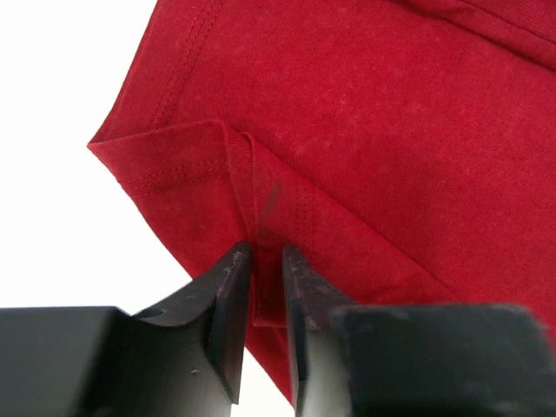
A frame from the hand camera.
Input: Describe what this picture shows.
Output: A black two-fingered gripper is at a fold of red fabric with stitched hems, lying on a plain white surface.
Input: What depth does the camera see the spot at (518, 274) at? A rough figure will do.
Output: ~139 mm
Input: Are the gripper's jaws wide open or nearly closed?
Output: Nearly closed
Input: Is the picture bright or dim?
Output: Bright
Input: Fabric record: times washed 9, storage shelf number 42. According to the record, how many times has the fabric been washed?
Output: 9 times
